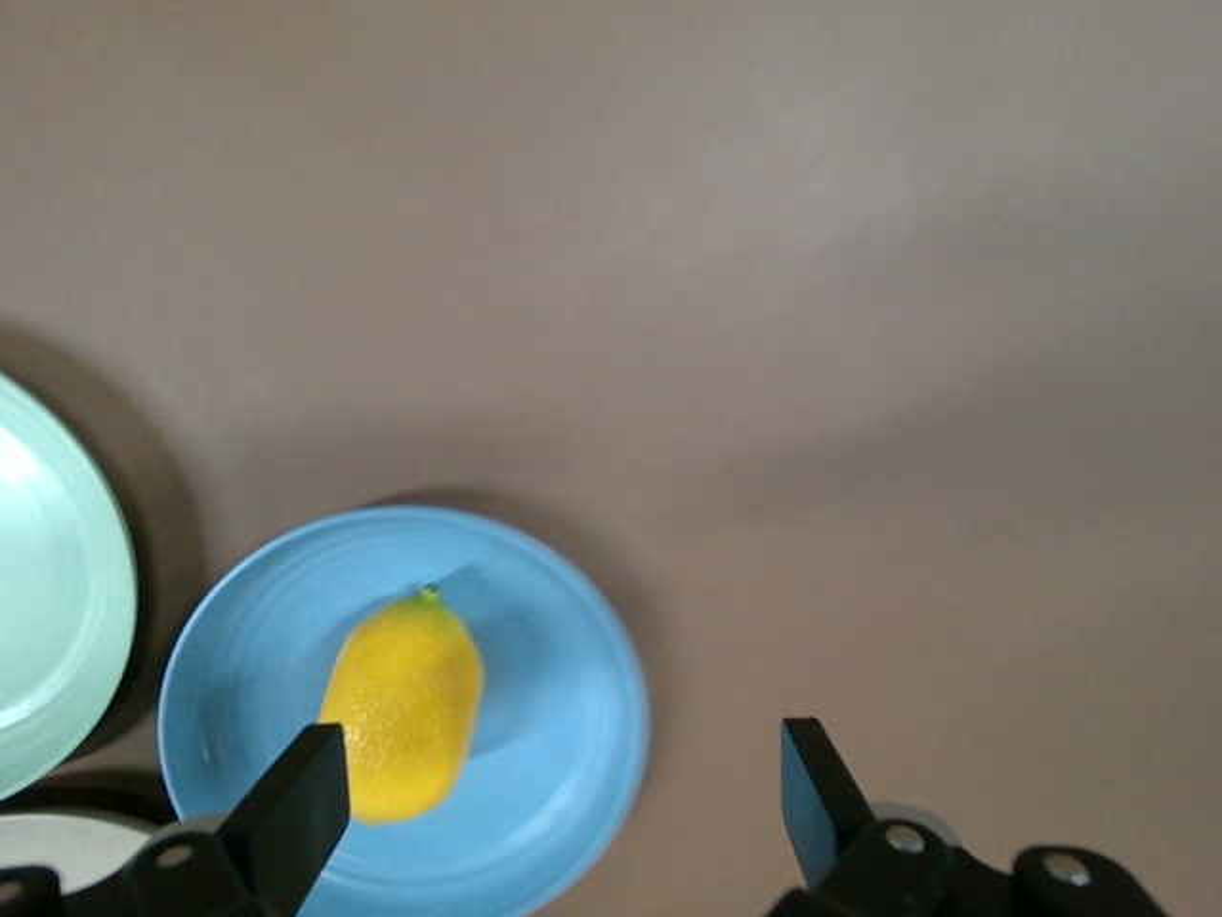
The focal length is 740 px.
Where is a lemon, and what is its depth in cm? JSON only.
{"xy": [405, 688], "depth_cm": 26.2}
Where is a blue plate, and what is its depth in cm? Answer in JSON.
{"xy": [537, 807], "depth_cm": 32.7}
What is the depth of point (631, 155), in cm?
29.1
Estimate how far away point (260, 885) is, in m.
0.112
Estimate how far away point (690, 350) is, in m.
0.307
